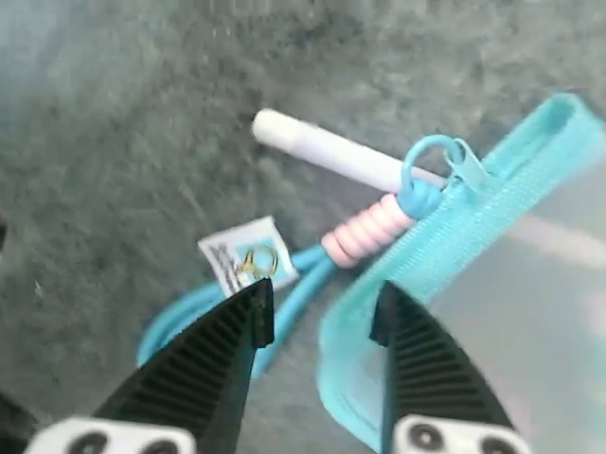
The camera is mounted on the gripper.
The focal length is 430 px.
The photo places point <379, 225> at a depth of fifteen centimetres.
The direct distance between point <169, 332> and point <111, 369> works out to three centimetres.
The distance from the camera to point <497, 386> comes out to eighteen centimetres.
